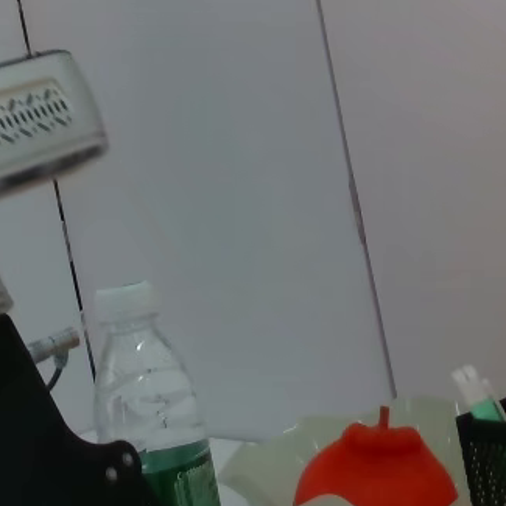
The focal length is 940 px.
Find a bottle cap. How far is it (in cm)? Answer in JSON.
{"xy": [137, 299], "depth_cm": 50.0}
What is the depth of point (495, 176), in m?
0.60
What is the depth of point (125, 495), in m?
0.38
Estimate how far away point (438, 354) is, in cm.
66.4
